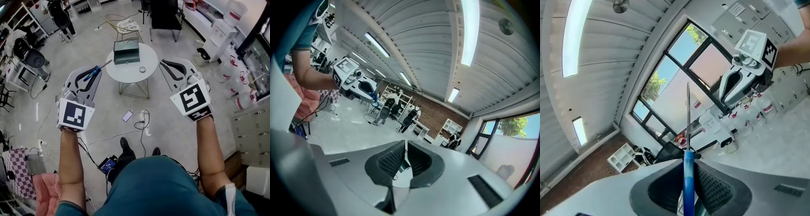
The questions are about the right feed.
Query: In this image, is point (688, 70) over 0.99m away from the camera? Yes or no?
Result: Yes.
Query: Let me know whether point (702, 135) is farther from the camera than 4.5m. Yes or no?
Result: No.
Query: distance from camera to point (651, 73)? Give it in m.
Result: Point (651, 73) sits about 2.91m away.
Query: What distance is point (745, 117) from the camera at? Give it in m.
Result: 1.57m.
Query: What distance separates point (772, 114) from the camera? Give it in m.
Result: Roughly 1.30m.
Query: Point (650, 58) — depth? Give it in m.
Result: Around 2.34m.
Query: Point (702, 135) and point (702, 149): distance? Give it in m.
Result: They're about 0.56m apart.
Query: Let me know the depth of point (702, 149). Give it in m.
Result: Roughly 2.74m.
